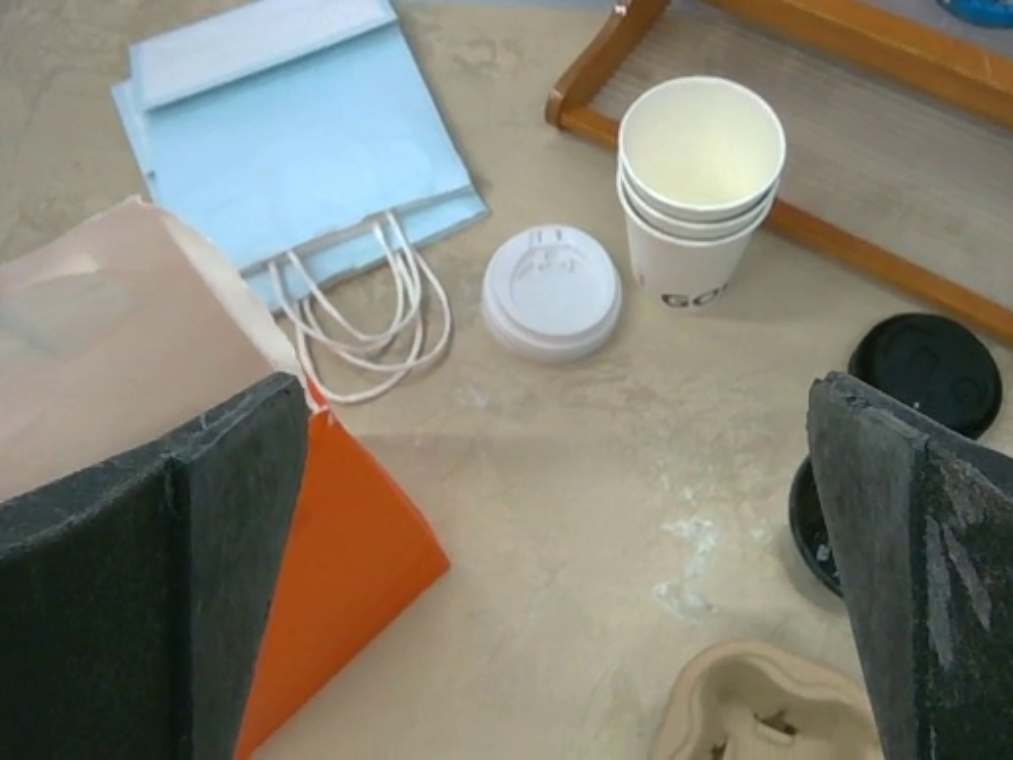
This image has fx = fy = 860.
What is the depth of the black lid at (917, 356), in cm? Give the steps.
Actual size ≈ 8.3 cm
Edges: (870, 330), (999, 401)
Size in pixels = √((999 - 870)² + (401 - 330)²) = 147 px
Distance from the camera = focal length × actual size / size in pixels = 860 × 8.3 / 147 = 48.6 cm
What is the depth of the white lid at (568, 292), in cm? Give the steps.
Actual size ≈ 8.6 cm
Edges: (483, 292), (619, 292)
Size in pixels = 619 - 483 = 136 px
Distance from the camera = focal length × actual size / size in pixels = 860 × 8.6 / 136 = 54.4 cm
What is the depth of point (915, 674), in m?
0.104
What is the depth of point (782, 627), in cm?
46.9
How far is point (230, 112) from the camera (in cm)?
63.7
